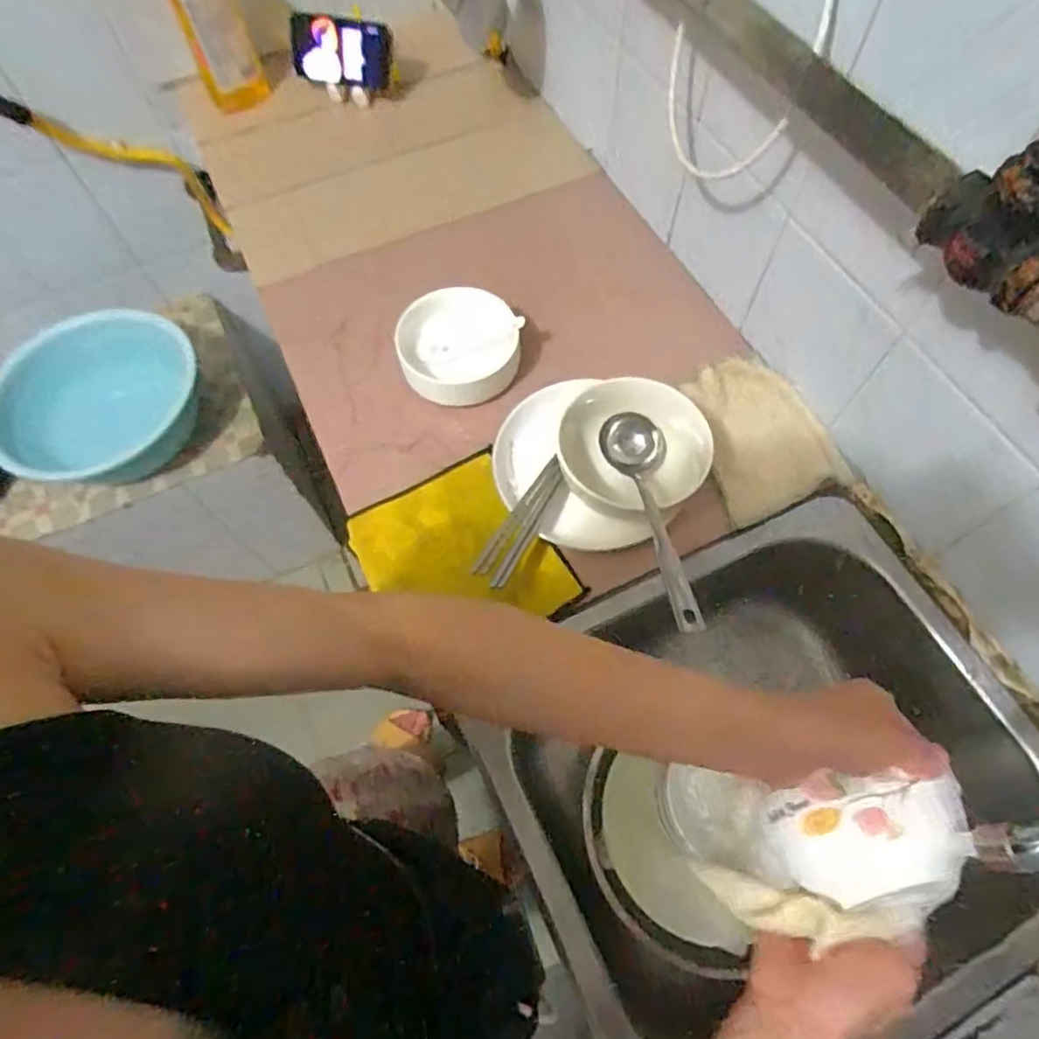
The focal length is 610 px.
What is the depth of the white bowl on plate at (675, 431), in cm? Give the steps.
Opposite edges: (558, 445), (713, 445)
Real size ≈ 14.0 cm
Size in the image = 713 - 558 = 155 px
Depth = focal length · real size / size in the image = 610 · 14.0 / 155 = 55.1 cm
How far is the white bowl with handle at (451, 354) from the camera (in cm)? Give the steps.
Opposite edges: (394, 346), (520, 346)
Real size ≈ 13.2 cm
Size in the image = 520 - 394 = 126 px
Depth = focal length · real size / size in the image = 610 · 13.2 / 126 = 63.9 cm
